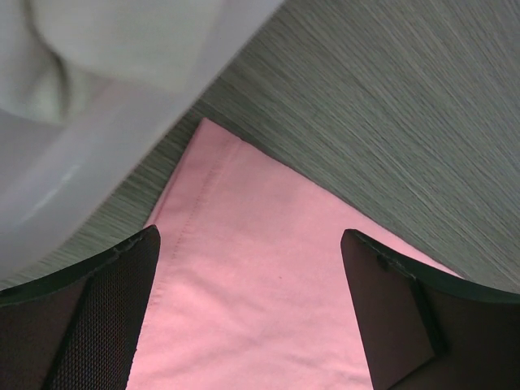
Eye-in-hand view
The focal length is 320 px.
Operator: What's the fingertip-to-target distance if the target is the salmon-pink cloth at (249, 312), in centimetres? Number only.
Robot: 8.9
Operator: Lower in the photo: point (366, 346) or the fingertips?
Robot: point (366, 346)
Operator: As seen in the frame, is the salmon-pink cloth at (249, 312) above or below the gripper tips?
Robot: below
